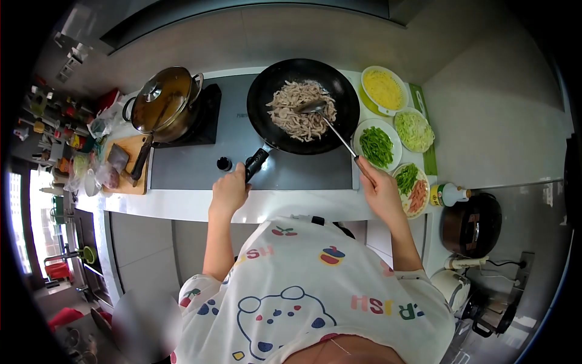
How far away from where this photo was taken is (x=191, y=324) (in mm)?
159

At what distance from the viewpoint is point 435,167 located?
2.117ft

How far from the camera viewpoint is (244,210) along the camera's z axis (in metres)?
0.605

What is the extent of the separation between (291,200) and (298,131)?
0.224 metres

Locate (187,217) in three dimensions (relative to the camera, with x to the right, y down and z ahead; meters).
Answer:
(-0.435, 0.143, 0.648)

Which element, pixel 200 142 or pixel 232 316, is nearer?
pixel 232 316

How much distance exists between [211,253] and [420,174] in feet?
2.449

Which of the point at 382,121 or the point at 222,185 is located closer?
the point at 222,185

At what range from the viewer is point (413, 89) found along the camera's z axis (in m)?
0.669

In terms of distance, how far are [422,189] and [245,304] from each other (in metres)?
0.690

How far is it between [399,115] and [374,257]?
1.926ft

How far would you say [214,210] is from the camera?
13.54 inches

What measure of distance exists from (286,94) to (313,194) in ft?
1.105

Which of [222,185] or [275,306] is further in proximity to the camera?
[222,185]

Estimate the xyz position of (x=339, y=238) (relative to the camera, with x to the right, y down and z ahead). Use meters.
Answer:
(0.087, 0.112, 0.350)

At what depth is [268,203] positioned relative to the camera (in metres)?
0.607

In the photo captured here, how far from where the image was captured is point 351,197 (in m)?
0.631

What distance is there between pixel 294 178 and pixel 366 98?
401mm

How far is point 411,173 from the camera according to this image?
59.3 centimetres

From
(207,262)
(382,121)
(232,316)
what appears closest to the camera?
(232,316)

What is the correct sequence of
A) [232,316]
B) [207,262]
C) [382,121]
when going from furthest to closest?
1. [382,121]
2. [207,262]
3. [232,316]

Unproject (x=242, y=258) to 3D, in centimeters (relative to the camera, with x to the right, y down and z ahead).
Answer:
(-9.1, 13.2, 29.2)

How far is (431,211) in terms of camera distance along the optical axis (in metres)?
0.630
